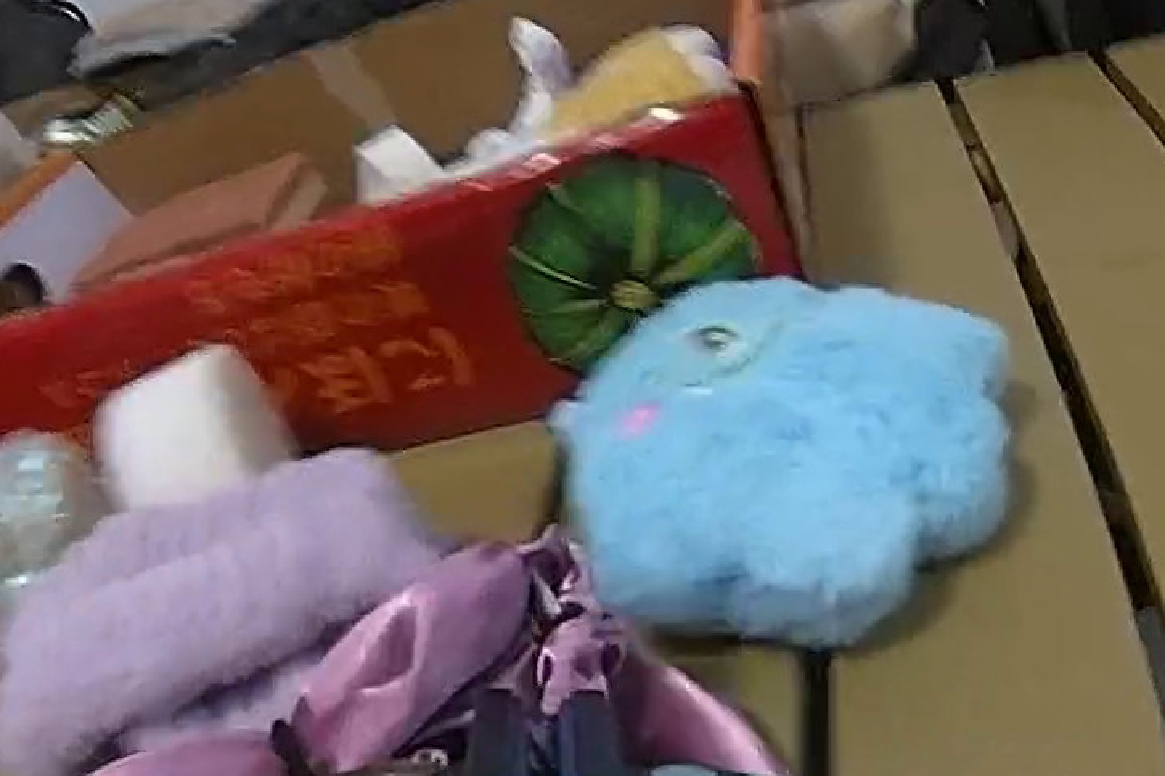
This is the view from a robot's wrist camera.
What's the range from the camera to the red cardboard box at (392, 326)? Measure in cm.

29.3

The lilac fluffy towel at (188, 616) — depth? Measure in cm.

21.2

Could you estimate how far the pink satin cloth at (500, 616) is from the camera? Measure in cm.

15.2

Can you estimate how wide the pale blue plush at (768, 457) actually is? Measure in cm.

8.1

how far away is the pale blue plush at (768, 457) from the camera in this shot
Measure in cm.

20.3

